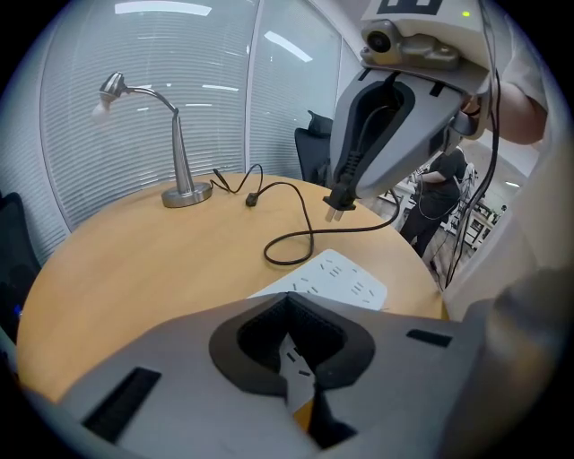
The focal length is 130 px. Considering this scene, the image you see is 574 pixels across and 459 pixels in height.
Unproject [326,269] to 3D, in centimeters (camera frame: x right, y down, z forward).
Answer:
(4.4, 4.5, 13.8)

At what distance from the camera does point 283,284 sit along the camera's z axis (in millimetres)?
132

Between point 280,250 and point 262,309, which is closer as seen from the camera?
point 262,309

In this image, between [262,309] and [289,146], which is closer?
[262,309]

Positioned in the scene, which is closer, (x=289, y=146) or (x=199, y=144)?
(x=199, y=144)

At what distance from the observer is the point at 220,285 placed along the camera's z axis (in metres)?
0.14

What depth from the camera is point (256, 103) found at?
2.180ft

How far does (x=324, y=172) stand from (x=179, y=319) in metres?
1.03

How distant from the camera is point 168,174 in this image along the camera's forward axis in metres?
0.53

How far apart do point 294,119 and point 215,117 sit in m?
0.65

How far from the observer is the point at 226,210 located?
0.986 feet

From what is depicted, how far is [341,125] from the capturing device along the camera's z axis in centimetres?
8.8

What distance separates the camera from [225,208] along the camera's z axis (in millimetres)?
310

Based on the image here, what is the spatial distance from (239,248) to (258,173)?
871mm

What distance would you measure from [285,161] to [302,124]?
385 mm

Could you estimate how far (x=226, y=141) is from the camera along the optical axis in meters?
0.67

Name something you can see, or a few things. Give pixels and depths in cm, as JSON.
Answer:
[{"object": "lamp plug", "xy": [340, 205], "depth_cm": 9.8}]

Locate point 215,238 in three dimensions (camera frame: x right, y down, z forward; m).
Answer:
(-0.118, 0.018, 0.213)
